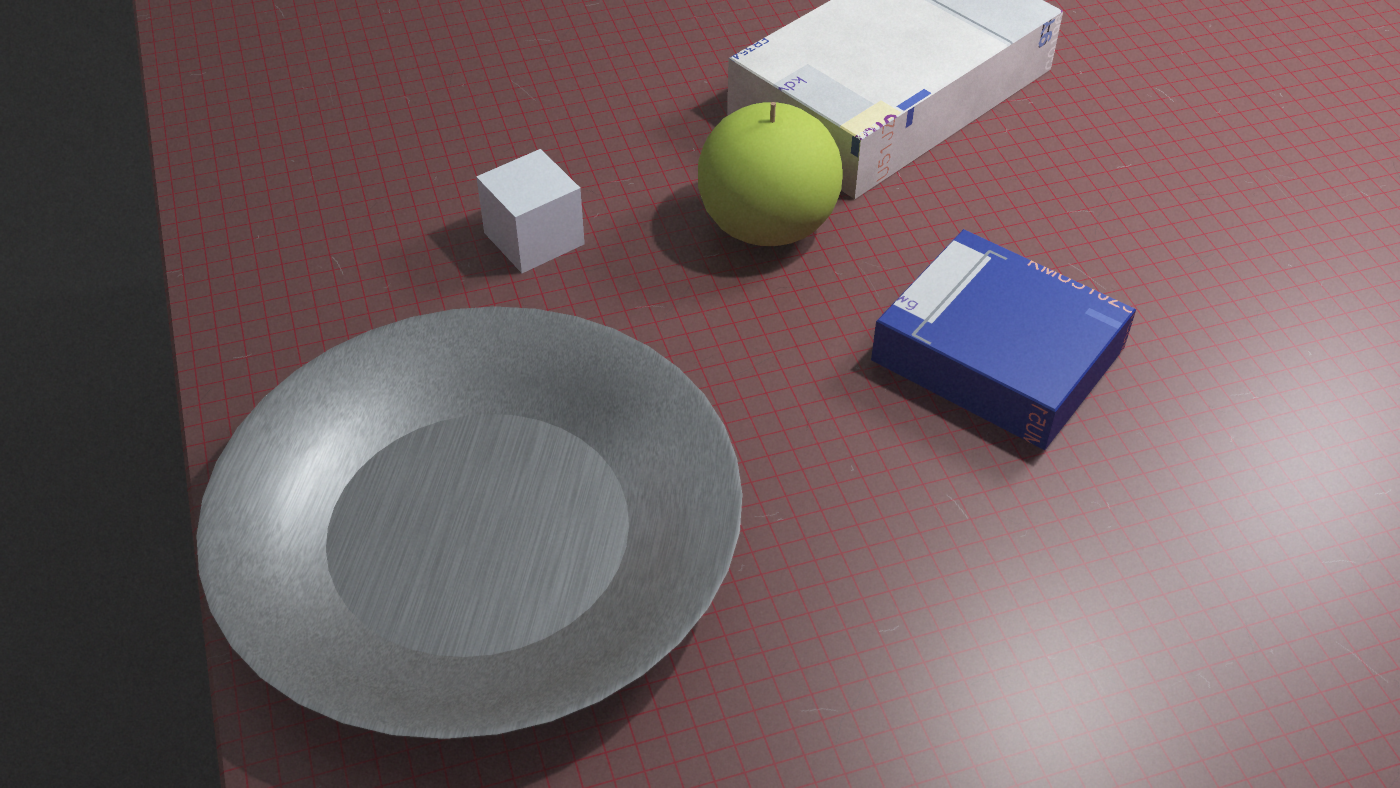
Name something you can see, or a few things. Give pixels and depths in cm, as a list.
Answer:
- plate (469,522): 62.0 cm

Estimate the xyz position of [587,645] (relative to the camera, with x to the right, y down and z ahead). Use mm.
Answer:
(-43, 97, 574)

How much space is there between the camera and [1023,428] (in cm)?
65.1

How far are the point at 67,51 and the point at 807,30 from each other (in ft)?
4.93

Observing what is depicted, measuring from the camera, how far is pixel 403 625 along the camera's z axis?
586 millimetres

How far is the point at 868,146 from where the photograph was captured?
743 mm

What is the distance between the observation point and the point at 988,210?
75.9 cm

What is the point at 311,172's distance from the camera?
2.551ft

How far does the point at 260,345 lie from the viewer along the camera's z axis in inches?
27.31

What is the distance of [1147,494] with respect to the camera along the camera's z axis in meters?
0.64

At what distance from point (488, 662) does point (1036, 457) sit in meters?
0.25

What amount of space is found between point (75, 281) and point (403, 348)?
117.0cm

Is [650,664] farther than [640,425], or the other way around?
[640,425]

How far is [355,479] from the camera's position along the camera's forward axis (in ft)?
2.08

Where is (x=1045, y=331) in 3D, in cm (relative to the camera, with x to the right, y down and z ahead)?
(15.4, -2.8, 66.3)

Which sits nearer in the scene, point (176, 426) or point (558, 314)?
point (558, 314)

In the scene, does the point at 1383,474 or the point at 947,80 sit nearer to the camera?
the point at 1383,474

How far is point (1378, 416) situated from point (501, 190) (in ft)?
1.36
